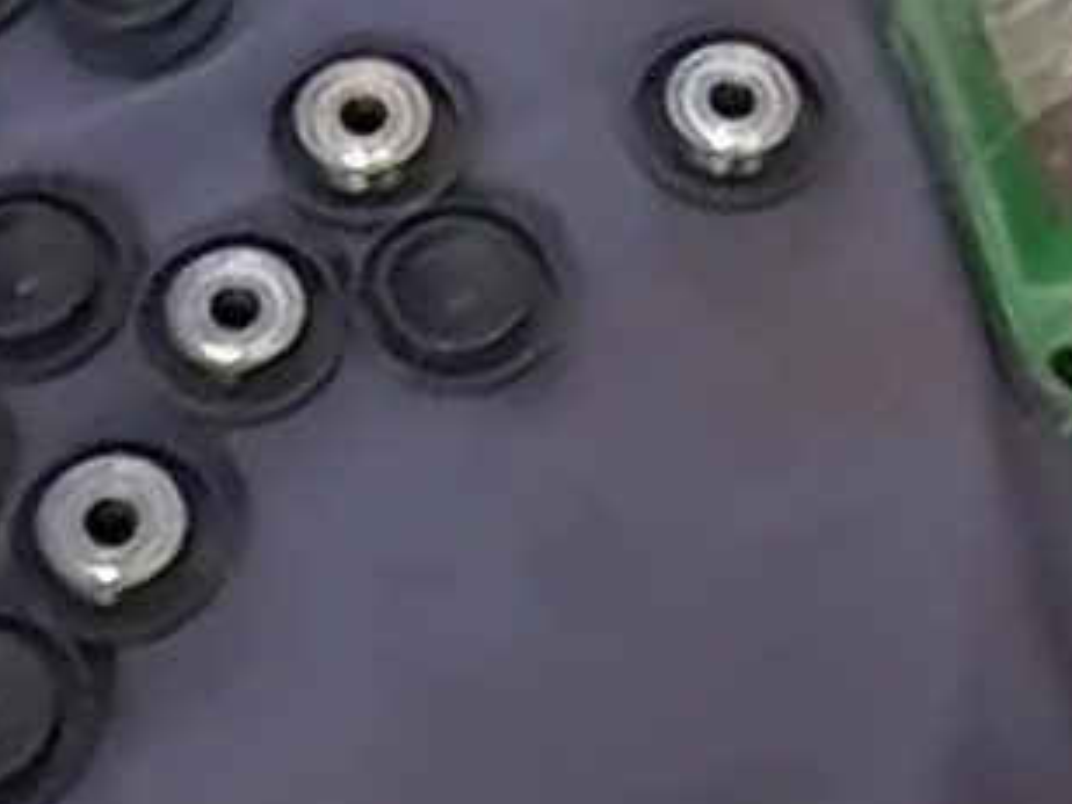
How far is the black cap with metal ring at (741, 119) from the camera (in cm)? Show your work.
Edge pixels: (632, 112), (826, 112)
Real size ≈ 3.3 cm
Size in pixels = 826 − 632 = 194 px
Focal length ≈ 2370 px
Distance from the camera = focal length × real size ÷ size in pixels = 2370 × 3.3 ÷ 194 = 40.3 cm
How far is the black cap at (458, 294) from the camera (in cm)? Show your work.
Edge pixels: (360, 293), (557, 293)
Real size ≈ 3.2 cm
Size in pixels = 557 − 360 = 197 px
Distance from the camera = focal length × real size ÷ size in pixels = 2370 × 3.2 ÷ 197 = 38.5 cm
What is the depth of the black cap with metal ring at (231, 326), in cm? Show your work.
Edge pixels: (141, 326), (345, 326)
Real size ≈ 3.3 cm
Size in pixels = 345 − 141 = 204 px
Distance from the camera = focal length × real size ÷ size in pixels = 2370 × 3.3 ÷ 204 = 38.3 cm
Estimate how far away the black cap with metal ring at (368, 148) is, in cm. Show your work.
Edge pixels: (270, 136), (466, 136)
Real size ≈ 3.3 cm
Size in pixels = 466 − 270 = 196 px
Distance from the camera = focal length × real size ÷ size in pixels = 2370 × 3.3 ÷ 196 = 39.9 cm
